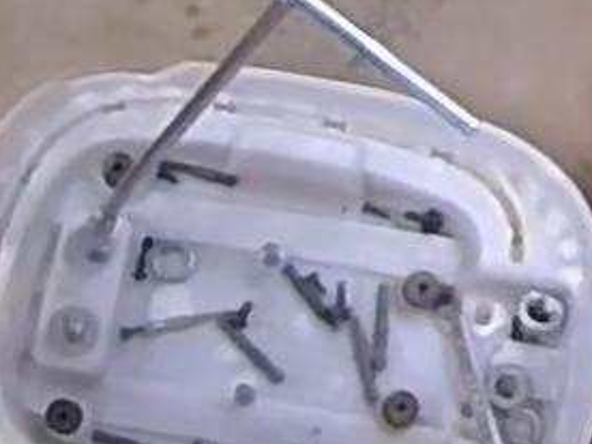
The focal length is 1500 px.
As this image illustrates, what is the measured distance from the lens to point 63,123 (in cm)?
85.9

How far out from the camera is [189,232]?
2.805 ft

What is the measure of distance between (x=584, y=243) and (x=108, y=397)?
0.907ft

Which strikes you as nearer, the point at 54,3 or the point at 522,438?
the point at 522,438

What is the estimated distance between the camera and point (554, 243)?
32.39 inches

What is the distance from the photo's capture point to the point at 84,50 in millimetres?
883

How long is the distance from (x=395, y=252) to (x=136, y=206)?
14.8 cm

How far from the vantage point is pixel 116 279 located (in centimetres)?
82.9

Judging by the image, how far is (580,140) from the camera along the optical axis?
857mm

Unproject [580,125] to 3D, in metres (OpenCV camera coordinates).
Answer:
(0.165, -0.056, 0.861)

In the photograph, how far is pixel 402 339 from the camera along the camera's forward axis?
83.4 cm

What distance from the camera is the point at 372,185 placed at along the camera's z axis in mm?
852

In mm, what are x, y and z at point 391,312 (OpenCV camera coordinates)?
(54, 50, 837)

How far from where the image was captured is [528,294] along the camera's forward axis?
0.828 meters

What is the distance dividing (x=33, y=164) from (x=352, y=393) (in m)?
0.221

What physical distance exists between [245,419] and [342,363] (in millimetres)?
62

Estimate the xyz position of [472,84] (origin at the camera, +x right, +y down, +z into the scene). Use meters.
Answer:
(0.104, -0.081, 0.875)

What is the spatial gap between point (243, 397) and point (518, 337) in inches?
6.13

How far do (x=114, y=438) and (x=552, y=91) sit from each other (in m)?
0.320
